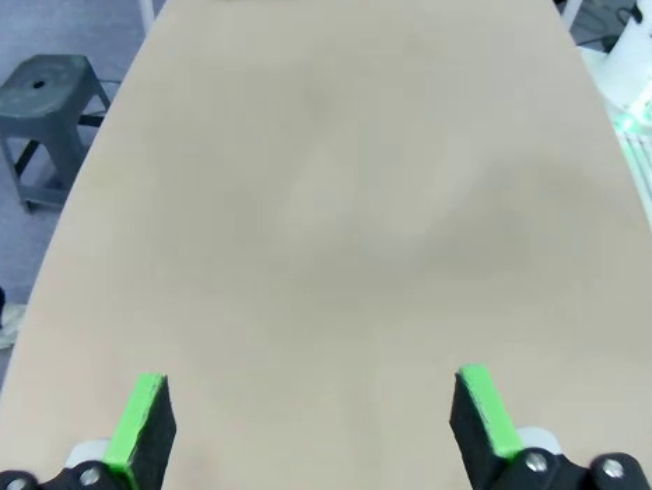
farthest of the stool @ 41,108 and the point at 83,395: stool @ 41,108
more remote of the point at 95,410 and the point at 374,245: point at 374,245
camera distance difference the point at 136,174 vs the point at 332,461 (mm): 125
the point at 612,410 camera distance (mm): 365
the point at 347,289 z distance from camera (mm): 411
